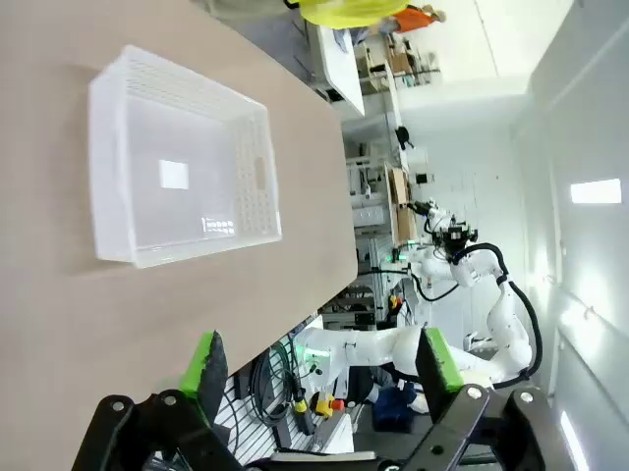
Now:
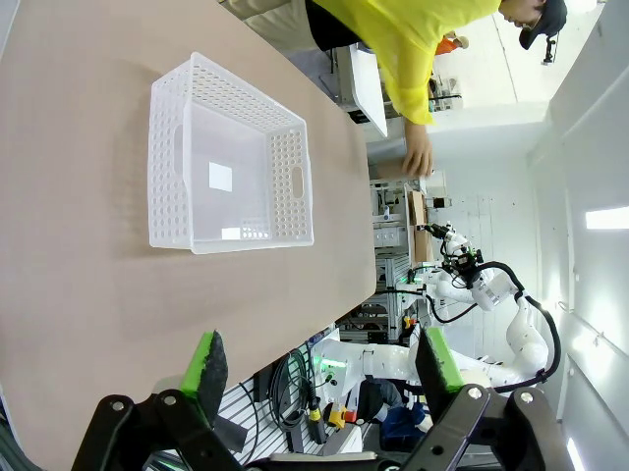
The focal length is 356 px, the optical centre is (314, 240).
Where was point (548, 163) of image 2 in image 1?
[532, 136]
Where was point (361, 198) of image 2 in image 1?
[336, 182]
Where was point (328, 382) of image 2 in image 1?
[313, 372]
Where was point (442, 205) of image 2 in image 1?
[425, 181]
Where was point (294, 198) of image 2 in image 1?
[258, 191]
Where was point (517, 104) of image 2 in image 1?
[498, 77]
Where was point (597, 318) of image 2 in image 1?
[585, 292]
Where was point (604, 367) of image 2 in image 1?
[595, 341]
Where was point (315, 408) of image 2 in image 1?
[301, 400]
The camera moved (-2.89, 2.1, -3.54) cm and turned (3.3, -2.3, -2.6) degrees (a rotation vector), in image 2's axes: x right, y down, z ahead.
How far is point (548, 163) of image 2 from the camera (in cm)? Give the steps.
In image 1: (532, 136)
Lens distortion: too large to triangulate
Depth by eye ≈ 386.6 cm
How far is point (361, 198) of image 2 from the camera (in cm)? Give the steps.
In image 1: (336, 182)
Lens distortion: small
With the camera's turn undone = (336, 182) rotated by (-3.3, 2.3, 2.6) degrees = (352, 204)
Parallax in x = 352 - 361 = -9 px, too small to triangulate
Depth by eye ≈ 113.7 cm
